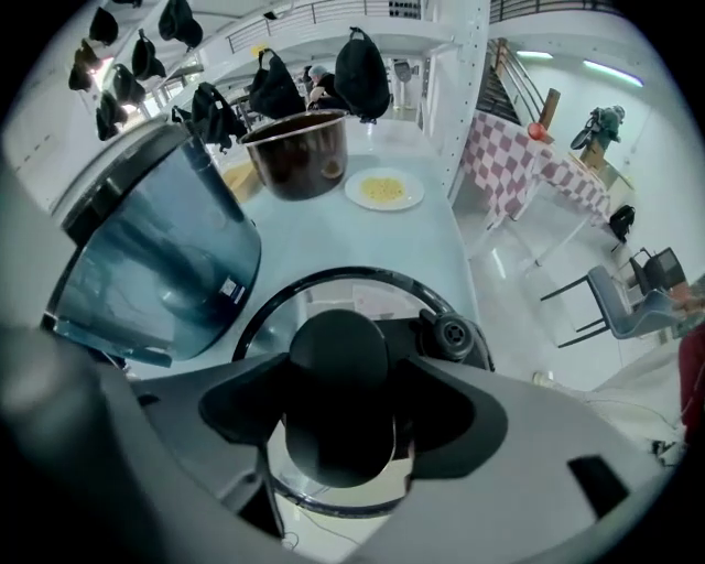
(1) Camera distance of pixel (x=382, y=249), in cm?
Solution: approximately 23 centimeters
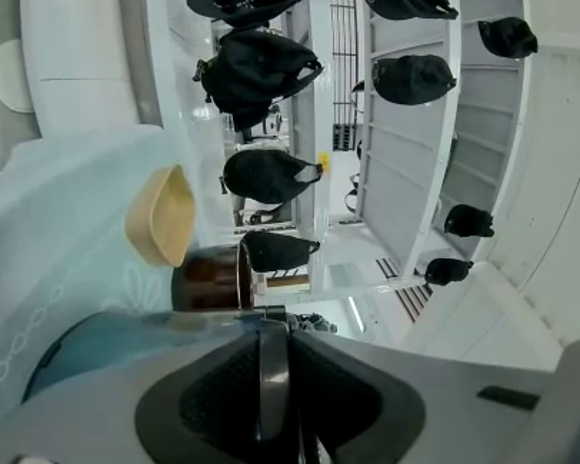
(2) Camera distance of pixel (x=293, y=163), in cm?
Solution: approximately 55 centimeters
